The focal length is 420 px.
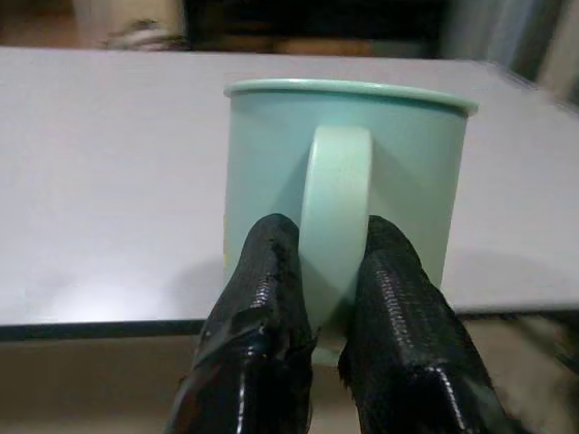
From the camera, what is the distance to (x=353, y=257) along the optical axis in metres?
0.075

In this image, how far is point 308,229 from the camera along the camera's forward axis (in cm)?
7.5

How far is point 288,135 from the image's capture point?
109mm

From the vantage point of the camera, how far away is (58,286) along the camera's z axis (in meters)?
0.286

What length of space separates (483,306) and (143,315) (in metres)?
0.226

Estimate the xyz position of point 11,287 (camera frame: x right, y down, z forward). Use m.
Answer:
(-0.186, 0.047, 0.284)

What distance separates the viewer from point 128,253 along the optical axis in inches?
12.42

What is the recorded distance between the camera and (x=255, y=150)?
0.379 ft

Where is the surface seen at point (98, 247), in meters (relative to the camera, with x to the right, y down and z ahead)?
(-0.145, 0.023, 0.320)

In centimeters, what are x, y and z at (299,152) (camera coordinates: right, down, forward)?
(0.2, -1.7, 10.9)

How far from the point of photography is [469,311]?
291 mm

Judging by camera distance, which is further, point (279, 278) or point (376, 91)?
point (376, 91)

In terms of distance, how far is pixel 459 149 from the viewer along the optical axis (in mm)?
124

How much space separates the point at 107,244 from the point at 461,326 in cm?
30.8

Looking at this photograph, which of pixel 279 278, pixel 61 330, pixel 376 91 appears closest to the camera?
pixel 279 278

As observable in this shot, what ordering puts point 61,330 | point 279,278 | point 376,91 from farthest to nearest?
point 61,330, point 376,91, point 279,278

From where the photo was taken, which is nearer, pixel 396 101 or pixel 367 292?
pixel 367 292

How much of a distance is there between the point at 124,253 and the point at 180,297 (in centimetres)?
6.5

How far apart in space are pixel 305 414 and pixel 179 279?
24.1 cm

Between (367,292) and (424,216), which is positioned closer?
(367,292)

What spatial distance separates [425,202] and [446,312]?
57 mm

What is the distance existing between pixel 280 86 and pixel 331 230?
0.166ft

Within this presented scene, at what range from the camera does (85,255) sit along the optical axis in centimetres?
31.2
